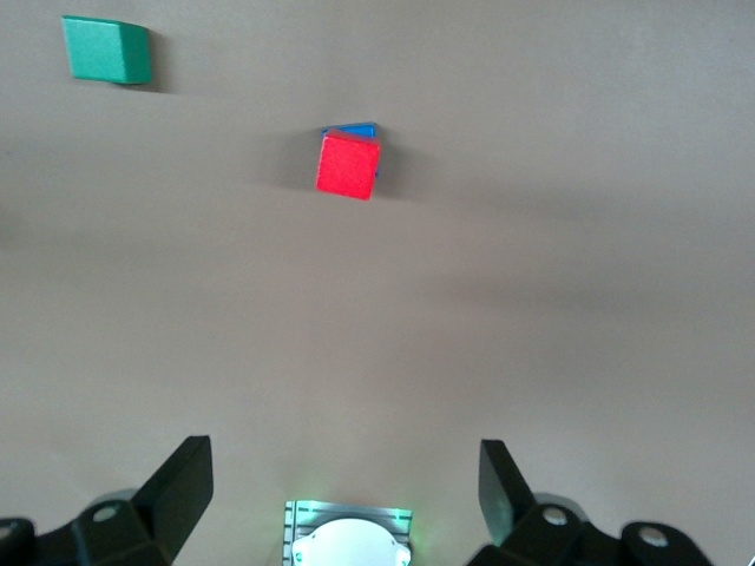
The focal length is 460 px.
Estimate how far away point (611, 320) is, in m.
0.564
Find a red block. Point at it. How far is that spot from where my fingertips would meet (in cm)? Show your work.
Where the fingertips would meet: pixel (350, 451), depth ≈ 16.4 cm
Red block: pixel (347, 164), depth ≈ 39.4 cm
Forward = object depth - fingertip depth = 39.4 - 16.4 = 23.0 cm
Right of the fingertips ≈ -1.8 cm
Down from the fingertips ≈ -16.4 cm
Distance = √(forward² + right² + down²) = √(23.0² + (-1.8)² + (-16.4)²) = 28.3 cm
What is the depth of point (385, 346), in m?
0.579
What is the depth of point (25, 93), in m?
0.458
